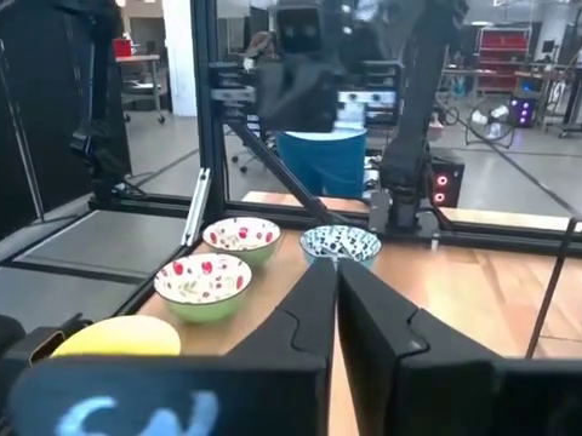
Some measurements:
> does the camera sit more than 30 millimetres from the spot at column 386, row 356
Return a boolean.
true
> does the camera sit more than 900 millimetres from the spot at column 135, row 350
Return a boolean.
false
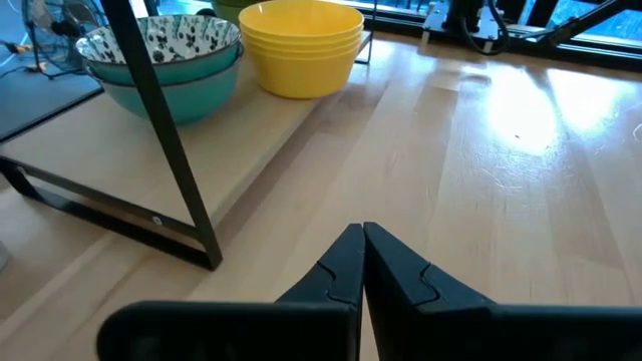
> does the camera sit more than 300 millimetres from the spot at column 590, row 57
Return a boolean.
true
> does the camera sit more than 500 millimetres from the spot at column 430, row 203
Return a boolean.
false
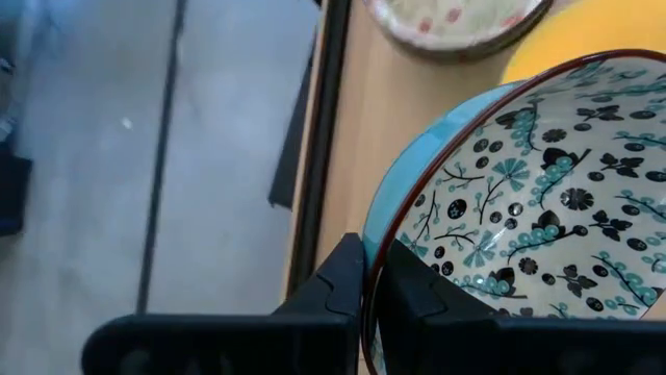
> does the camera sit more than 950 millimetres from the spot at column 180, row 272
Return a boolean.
true
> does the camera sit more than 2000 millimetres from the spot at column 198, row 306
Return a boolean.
false
